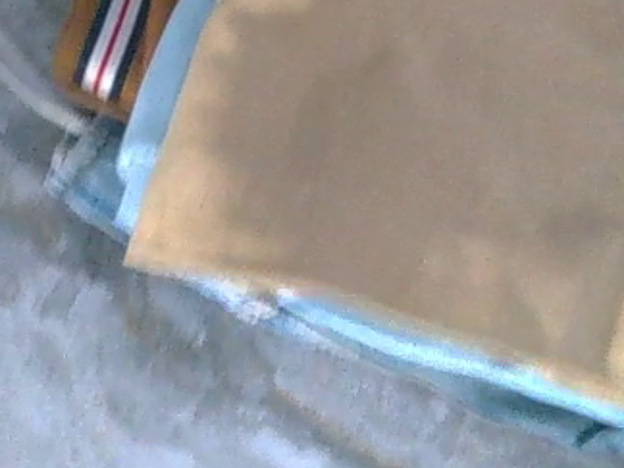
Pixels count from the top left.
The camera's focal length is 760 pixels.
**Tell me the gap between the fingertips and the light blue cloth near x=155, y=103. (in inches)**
6.3 in in a straight line.

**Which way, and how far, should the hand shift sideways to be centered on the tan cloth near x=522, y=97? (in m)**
Something like 0.088 m to the right.

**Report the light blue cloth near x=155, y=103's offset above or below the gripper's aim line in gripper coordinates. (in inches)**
Move the gripper 1.0 in down.

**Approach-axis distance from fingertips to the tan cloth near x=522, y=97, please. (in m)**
Roughly 0.171 m.

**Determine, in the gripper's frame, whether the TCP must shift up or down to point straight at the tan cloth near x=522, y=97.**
Move the gripper down.

